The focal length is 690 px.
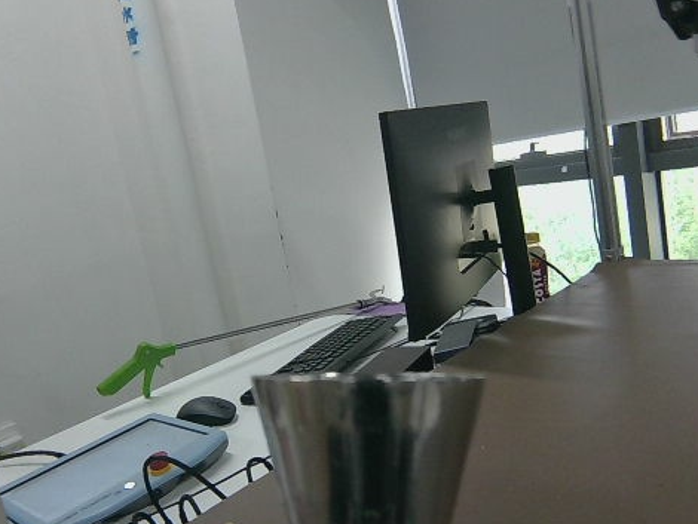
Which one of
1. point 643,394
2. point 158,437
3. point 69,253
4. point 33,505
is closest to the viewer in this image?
point 643,394

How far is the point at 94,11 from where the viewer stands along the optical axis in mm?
2656

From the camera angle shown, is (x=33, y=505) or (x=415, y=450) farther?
(x=33, y=505)

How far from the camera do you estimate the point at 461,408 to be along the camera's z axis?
0.410 ft

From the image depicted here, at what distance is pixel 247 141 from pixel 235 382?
4.252 ft

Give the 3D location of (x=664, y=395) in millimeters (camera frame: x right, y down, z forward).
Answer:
(329, 140, 735)

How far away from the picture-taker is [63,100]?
101.34 inches

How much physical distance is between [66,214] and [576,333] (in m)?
2.143

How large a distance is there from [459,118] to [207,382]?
714 millimetres

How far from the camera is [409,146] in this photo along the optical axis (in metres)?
0.970

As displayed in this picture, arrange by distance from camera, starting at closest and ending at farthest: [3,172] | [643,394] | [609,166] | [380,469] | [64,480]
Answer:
1. [380,469]
2. [643,394]
3. [64,480]
4. [609,166]
5. [3,172]

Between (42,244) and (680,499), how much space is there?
2.423 meters

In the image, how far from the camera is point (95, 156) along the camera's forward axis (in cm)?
267.7

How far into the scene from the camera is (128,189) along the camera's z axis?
9.161 ft

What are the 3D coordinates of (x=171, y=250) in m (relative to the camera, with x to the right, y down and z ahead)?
(-0.720, -0.048, 2.773)

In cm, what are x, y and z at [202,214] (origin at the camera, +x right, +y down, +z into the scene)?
(-57.0, -18.5, 267.0)

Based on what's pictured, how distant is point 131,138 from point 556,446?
2429 millimetres

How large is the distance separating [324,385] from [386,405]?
12 millimetres

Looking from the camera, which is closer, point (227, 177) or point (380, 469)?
point (380, 469)

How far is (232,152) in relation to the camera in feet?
8.223

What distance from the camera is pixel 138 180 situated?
9.102ft

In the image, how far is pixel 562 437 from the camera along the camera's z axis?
68.3cm

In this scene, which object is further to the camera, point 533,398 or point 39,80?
point 39,80
